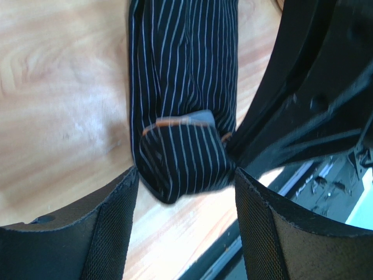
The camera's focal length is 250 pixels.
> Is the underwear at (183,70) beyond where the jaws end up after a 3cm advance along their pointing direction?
Yep.
